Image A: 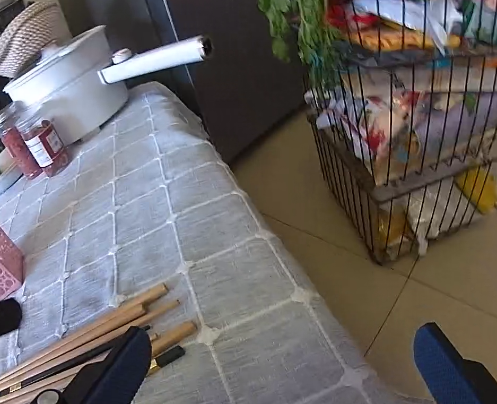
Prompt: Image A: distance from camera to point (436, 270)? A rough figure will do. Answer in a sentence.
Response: The camera is 54 cm from point (436, 270).

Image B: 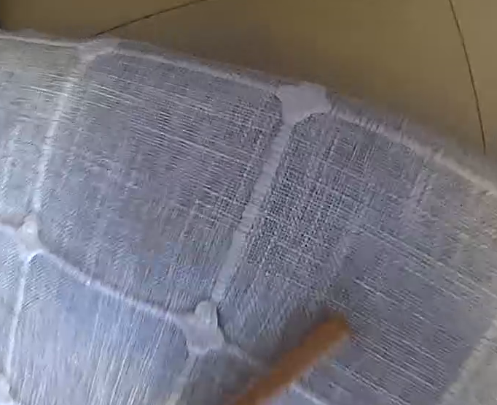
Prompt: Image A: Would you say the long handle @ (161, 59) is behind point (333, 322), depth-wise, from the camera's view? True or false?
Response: True.

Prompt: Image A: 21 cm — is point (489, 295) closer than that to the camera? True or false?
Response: False.

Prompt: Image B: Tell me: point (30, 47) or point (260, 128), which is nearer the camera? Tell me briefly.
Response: Point (260, 128).

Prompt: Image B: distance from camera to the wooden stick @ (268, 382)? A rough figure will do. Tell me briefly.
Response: 12 cm from the camera.

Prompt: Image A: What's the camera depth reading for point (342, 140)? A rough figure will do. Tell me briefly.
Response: Estimated at 50 cm.

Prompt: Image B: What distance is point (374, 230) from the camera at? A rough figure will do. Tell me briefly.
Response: Somewhere near 11 cm.

